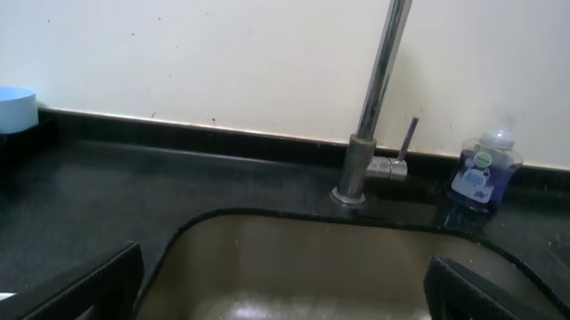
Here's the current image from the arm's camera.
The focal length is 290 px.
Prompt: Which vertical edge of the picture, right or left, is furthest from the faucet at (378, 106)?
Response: left

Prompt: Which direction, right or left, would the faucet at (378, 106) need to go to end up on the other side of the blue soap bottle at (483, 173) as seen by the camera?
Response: right

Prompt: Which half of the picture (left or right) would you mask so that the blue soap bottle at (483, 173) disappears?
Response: right

